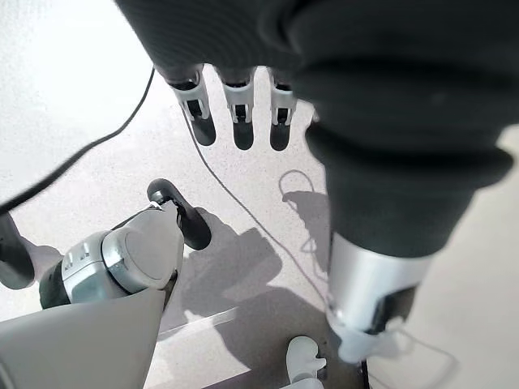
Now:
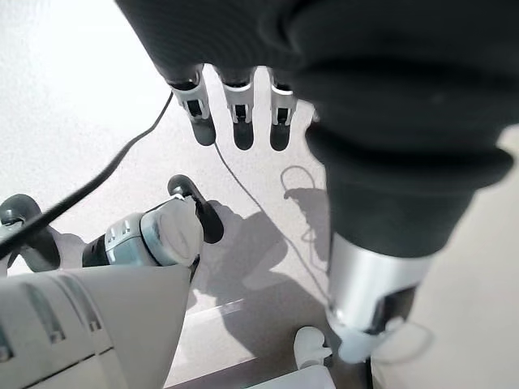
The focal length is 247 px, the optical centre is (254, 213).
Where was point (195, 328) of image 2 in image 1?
[181, 342]
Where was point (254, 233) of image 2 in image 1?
[242, 239]
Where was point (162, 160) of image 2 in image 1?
[141, 164]
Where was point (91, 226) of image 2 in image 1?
[66, 235]
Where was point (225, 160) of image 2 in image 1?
[208, 163]
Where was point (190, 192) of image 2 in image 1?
[171, 197]
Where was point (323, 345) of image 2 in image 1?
[317, 356]
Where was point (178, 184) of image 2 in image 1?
[159, 188]
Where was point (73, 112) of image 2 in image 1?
[44, 115]
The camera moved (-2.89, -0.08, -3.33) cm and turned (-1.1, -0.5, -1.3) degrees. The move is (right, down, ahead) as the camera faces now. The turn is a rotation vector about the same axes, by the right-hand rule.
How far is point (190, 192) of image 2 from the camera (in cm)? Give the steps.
In image 1: (171, 197)
Lens distortion: small
With the camera's turn undone = (171, 197) rotated by (1.1, 0.5, 1.3) degrees = (174, 190)
Disparity in x = 174 - 190 = -16 px
Pixels from centre = 174 - 254 = -80 px
Depth = (focal length * move right - pixels from centre * move ahead) / disparity = (247 * (-2.89) - (-80) * (-3.33)) / (-16) = (-713.83 - 266.4) / (-16) = -980.23 / (-16) = 61.3 cm
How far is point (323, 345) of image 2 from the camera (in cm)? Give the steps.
In image 1: (317, 356)
Lens distortion: small
With the camera's turn undone = (317, 356) rotated by (1.1, 0.5, 1.3) degrees = (315, 351)
Disparity in x = 315 - 323 = -8 px, too small to triangulate
Estimated depth: about 74.3 cm
